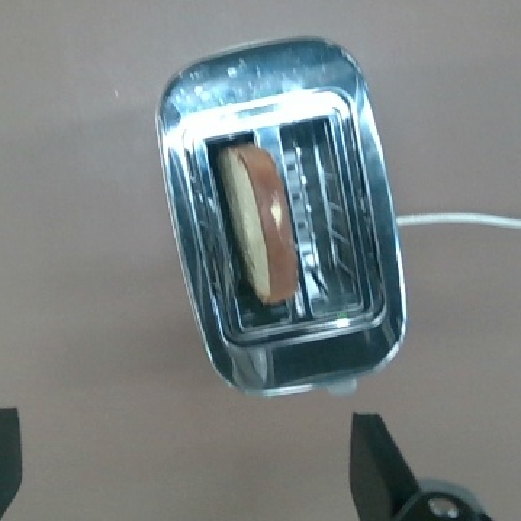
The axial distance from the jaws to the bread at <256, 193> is 19 cm.
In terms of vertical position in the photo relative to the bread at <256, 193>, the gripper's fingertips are further down.
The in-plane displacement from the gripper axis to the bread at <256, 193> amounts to 3 cm to the right and 6 cm up.
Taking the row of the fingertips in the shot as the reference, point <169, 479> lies below it.
